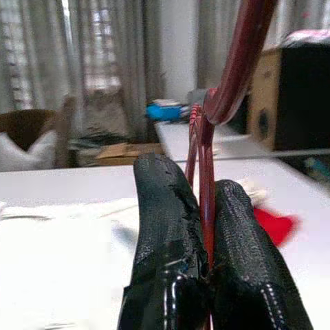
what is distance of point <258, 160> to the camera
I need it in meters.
0.854
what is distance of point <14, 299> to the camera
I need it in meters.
0.250
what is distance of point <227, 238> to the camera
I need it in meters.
0.066
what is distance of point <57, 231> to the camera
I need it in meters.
0.310
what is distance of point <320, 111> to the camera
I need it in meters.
0.882
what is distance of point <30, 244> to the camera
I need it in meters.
0.294
